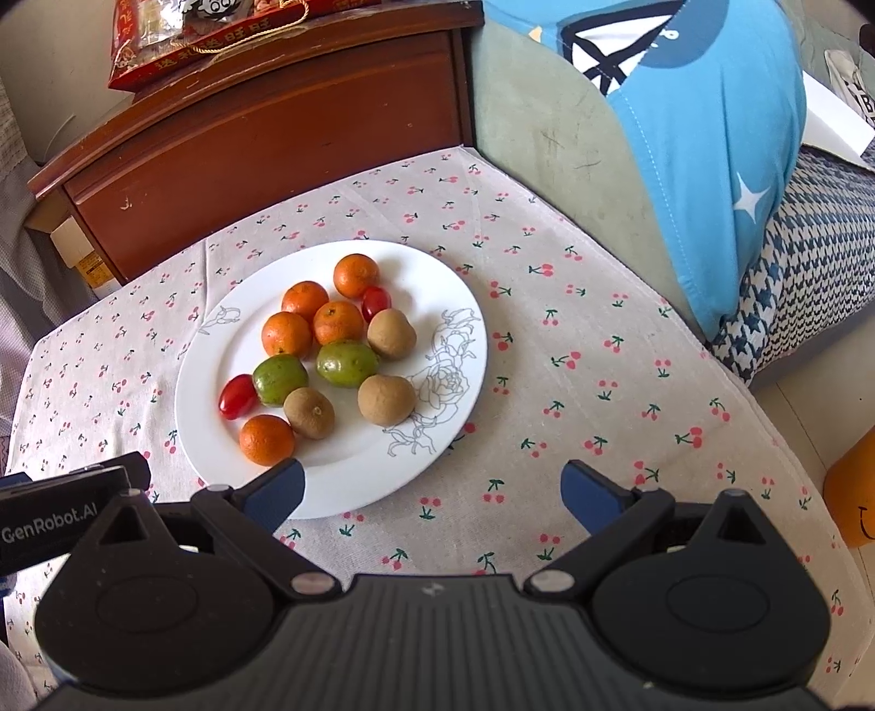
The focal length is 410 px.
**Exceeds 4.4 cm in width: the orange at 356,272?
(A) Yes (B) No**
(B)

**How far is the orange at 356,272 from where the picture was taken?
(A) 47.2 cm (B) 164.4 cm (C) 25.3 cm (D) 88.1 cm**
(C)

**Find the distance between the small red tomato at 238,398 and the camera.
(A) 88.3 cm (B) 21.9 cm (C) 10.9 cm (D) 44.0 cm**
(B)

